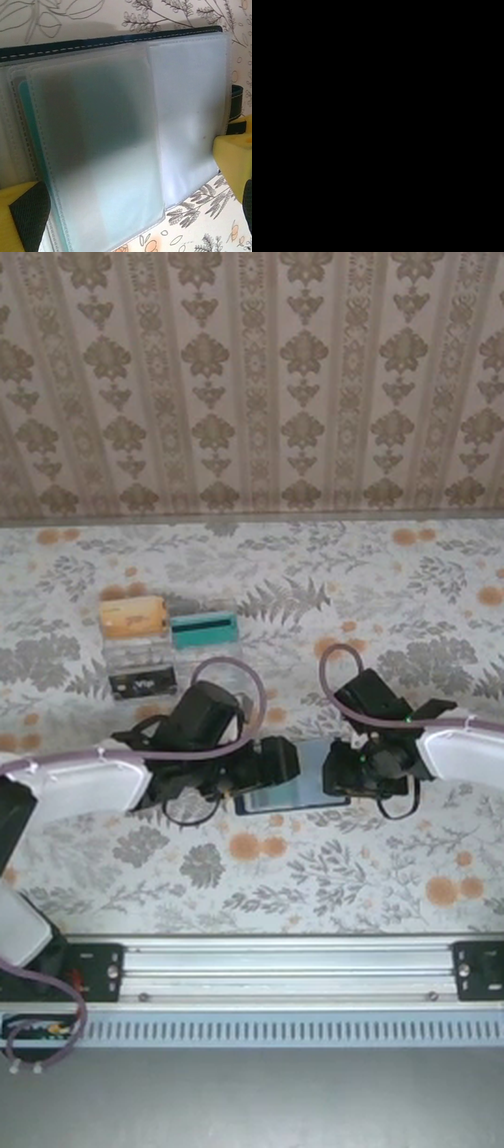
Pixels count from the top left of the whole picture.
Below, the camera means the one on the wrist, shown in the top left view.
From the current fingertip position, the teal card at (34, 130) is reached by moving 41 mm left, 24 mm up and 6 mm forward.
